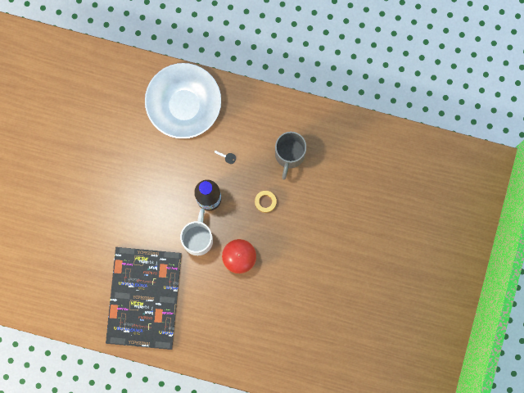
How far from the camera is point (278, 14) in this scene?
472.1 cm

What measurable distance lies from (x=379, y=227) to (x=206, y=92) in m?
0.532

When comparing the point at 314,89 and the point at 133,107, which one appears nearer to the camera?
the point at 133,107

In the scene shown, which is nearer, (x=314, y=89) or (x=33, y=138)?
(x=33, y=138)

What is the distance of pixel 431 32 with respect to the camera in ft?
15.470

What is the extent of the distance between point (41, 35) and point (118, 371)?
1.189m

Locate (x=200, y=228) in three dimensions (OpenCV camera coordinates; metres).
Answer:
(-0.150, 0.076, 3.793)

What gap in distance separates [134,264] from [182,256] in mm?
116

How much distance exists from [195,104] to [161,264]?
1.315 feet

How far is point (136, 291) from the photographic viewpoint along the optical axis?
12.359ft

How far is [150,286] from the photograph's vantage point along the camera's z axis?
3.768 metres

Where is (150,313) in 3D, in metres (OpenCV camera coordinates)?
(-0.268, 0.282, 3.761)

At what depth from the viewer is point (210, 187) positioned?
3.575m

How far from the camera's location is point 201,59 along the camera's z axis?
4.707m

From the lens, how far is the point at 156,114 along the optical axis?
380.1cm

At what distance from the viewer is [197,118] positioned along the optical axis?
382.0 centimetres

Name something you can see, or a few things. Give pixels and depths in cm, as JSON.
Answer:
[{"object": "bottle", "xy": [208, 195], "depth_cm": 360.3}, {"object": "book", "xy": [143, 298], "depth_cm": 376.5}]
